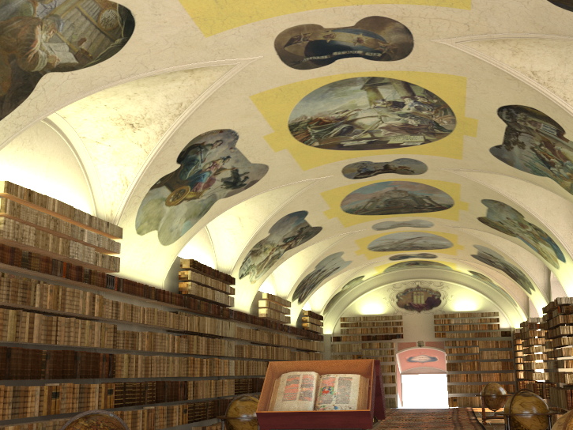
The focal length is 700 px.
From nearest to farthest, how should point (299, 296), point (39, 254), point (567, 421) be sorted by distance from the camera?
point (567, 421) < point (39, 254) < point (299, 296)

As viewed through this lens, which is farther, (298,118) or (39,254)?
(298,118)

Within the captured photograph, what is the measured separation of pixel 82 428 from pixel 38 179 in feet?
18.9

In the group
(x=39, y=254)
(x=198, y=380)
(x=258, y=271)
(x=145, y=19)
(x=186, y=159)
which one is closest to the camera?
(x=145, y=19)

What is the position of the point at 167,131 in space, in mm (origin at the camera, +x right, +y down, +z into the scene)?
(-2313, -1632, 13886)

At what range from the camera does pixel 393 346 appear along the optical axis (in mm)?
37041

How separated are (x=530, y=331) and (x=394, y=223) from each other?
6.88 meters

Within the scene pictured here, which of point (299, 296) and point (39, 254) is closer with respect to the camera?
point (39, 254)

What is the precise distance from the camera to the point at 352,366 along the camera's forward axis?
26.2 feet

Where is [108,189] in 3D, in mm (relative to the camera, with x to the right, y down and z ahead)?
(-3662, -530, 14714)

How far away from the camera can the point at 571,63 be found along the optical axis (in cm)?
1161

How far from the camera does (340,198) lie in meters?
22.4

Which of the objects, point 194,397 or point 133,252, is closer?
point 133,252

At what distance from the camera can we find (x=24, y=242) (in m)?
11.2

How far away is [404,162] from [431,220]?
7667mm

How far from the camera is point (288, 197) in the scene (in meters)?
20.8

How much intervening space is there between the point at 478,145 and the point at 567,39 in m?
6.42

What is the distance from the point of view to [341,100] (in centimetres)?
1487

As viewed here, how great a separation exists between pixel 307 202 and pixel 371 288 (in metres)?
18.0

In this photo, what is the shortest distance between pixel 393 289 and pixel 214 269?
66.1ft

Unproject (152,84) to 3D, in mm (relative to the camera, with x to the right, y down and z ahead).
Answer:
(-2387, -2346, 12740)

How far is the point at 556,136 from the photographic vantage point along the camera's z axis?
13772 millimetres

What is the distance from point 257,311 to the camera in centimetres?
2674
